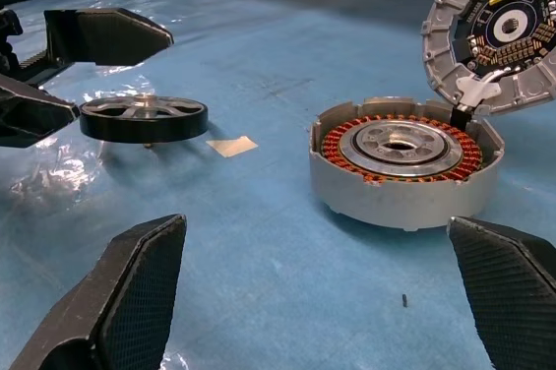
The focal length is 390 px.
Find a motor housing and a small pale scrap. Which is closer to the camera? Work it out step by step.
Motor housing: pixel (404, 165), depth ≈ 17.9 cm
Small pale scrap: pixel (229, 147), depth ≈ 26.1 cm
Compare the depths: 17.9 < 26.1
Closer: motor housing
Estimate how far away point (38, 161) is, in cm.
26.9
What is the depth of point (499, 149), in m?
0.177
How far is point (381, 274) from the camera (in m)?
0.163
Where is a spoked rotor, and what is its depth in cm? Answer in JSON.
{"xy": [146, 117], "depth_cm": 24.4}
